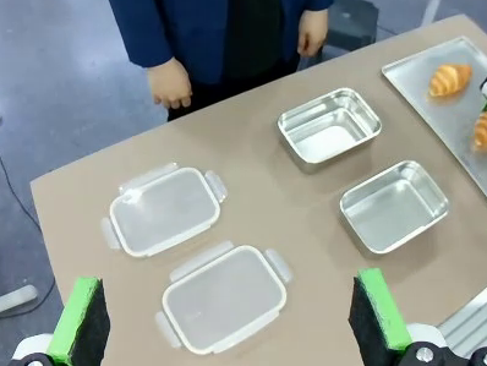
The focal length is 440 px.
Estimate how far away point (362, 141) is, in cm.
80.5
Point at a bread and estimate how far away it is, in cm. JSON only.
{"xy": [452, 78], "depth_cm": 89.9}
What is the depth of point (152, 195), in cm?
81.4
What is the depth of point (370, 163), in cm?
84.2
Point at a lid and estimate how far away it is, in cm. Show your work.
Location: (231, 296)
Edges: (175, 329), (276, 272)
Size in pixels = √((276 − 175)² + (329 − 272)²) = 116 px
Physical size ≈ 19.4 cm
Depth = focal length × physical size / size in pixels = 440 × 19.4 / 116 = 73.6 cm
